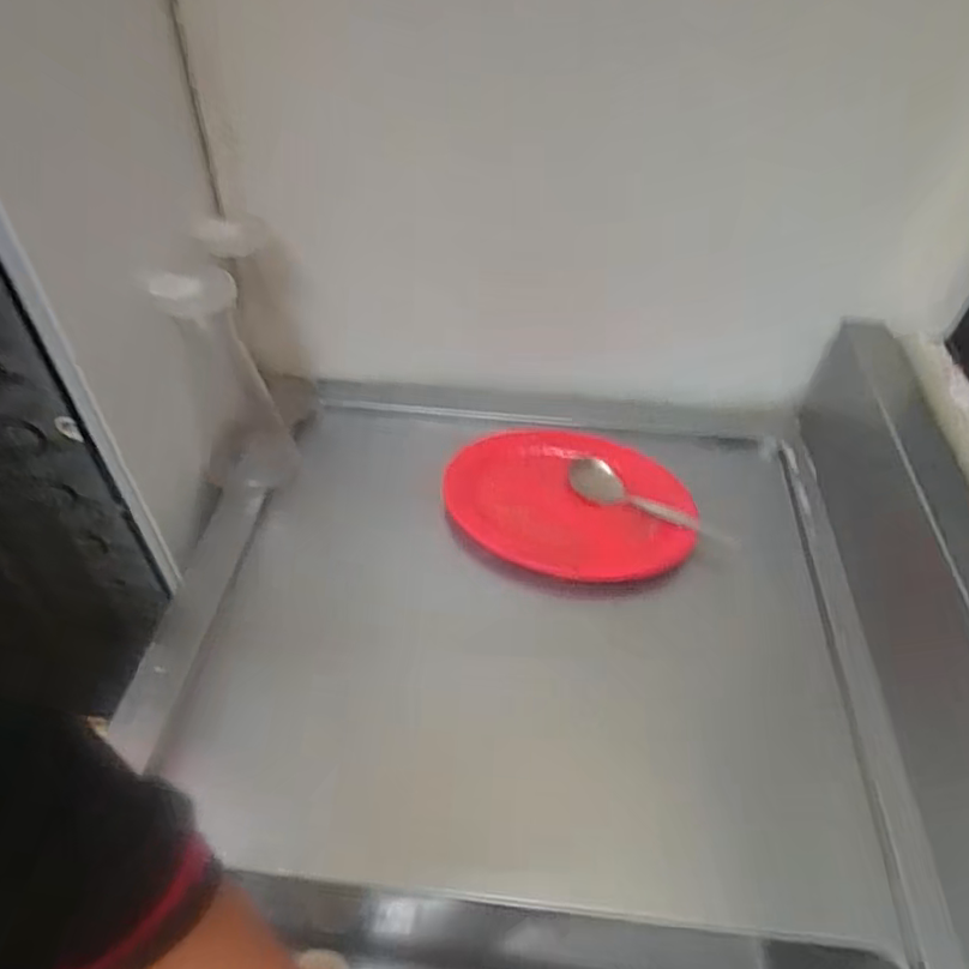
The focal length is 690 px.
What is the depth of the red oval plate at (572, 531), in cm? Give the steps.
Edge pixels: (441, 495), (695, 533)
True size across the line of sight ~ 29.8 cm
Apparent size = sqrt((695 - 441)**2 + (533 - 495)**2) = 257 px
Depth = focal length * true size / apparent size = 690 * 29.8 / 257 = 80.0 cm
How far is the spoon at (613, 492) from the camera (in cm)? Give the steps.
Edge pixels: (575, 458), (727, 548)
True size across the line of sight ~ 20.2 cm
Apparent size = sqrt((727 - 575)**2 + (548 - 458)**2) = 177 px
Depth = focal length * true size / apparent size = 690 * 20.2 / 177 = 78.7 cm
